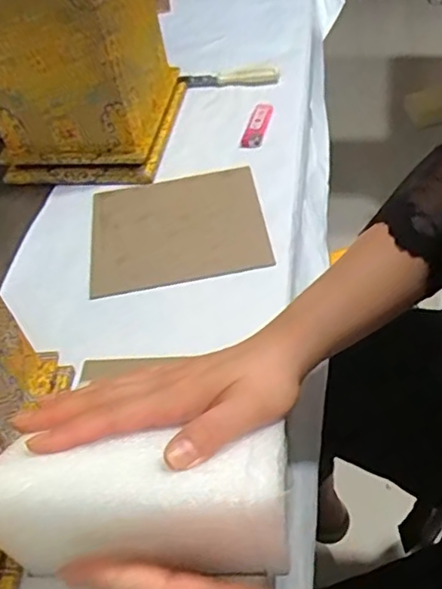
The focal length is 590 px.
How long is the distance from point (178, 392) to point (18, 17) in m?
0.391

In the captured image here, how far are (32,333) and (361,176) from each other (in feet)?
5.436

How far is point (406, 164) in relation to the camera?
79.70 inches

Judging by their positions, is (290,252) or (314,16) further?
(314,16)

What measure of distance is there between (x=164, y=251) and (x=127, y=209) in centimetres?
7.0

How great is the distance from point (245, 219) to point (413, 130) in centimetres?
164.5

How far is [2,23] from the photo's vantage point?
55.7 cm

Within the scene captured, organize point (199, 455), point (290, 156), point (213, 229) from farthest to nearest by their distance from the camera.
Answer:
point (290, 156), point (213, 229), point (199, 455)

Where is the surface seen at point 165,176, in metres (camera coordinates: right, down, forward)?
(-0.059, -0.126, 0.642)

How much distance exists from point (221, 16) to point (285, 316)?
68.7cm

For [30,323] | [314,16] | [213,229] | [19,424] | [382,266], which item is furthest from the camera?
[314,16]

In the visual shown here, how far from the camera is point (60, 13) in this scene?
0.527 meters

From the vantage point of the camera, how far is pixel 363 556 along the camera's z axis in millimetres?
1006

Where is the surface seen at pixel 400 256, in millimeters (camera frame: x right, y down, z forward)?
(128, -27, 415)

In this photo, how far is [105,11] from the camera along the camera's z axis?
1.777ft

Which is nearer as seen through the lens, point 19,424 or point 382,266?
point 19,424

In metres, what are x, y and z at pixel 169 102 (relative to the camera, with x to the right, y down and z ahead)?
(-0.061, -0.229, 0.723)

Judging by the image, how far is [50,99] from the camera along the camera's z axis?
59.9 centimetres

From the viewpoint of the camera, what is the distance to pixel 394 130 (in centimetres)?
201.2

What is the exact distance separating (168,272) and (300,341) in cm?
20.6

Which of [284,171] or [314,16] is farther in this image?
[314,16]

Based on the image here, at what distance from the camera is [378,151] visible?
6.528 feet

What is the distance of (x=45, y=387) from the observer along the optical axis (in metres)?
0.434
